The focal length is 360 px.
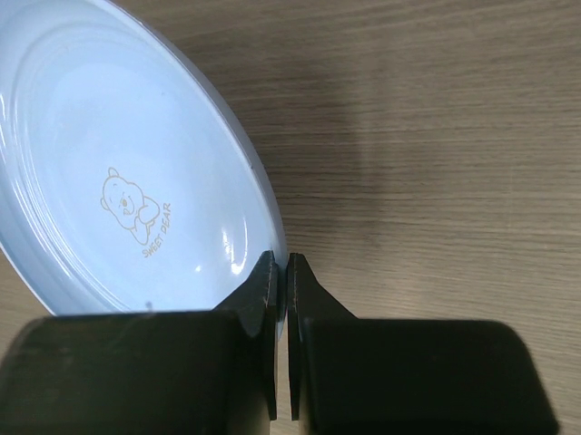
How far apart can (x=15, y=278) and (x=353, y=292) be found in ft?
1.131

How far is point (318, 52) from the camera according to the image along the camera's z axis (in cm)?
20.2

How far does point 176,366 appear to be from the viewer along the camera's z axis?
0.031 metres

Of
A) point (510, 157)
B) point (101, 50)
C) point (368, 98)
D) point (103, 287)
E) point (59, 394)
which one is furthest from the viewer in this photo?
point (103, 287)

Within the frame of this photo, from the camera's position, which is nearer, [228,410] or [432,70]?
[228,410]

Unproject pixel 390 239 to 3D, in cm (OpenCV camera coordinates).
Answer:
(5.8, 1.3, 20.7)

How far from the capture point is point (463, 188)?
0.188 meters

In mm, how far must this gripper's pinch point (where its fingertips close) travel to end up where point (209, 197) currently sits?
47

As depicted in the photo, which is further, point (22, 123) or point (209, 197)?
point (22, 123)

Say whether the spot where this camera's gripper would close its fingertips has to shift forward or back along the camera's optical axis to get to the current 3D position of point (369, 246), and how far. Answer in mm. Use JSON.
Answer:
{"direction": "forward", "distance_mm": 63}

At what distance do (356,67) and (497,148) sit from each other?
0.086 metres

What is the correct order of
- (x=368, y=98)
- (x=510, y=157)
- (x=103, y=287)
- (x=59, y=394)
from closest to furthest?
(x=59, y=394)
(x=510, y=157)
(x=368, y=98)
(x=103, y=287)

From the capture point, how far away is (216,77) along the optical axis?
0.229 m

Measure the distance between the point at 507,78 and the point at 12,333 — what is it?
49.1cm

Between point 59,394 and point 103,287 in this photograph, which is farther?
point 103,287

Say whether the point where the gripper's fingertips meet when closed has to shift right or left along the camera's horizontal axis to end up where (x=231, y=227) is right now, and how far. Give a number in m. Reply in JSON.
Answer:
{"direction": "left", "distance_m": 0.025}

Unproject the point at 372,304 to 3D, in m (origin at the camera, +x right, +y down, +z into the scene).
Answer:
(0.050, 0.054, 0.219)

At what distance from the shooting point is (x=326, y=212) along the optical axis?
0.718 feet

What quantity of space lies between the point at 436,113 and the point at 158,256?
167mm

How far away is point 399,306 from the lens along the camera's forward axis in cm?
21.3

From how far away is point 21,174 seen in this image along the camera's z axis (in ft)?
0.690

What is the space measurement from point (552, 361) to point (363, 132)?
0.159m

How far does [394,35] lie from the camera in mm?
186

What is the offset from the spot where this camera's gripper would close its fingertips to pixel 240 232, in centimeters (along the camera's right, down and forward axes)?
(-2.1, -1.1, 1.3)

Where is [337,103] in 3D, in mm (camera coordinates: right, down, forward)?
(26, -65, 204)

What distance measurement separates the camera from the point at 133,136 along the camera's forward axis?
171mm

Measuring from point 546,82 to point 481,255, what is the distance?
3.52 inches
